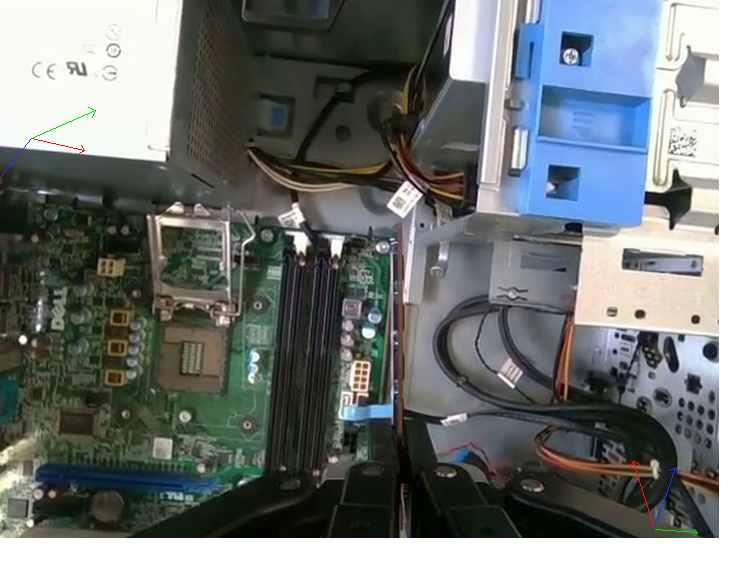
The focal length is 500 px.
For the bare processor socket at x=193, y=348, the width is 39mm.
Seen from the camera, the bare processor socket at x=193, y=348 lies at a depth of 310mm.
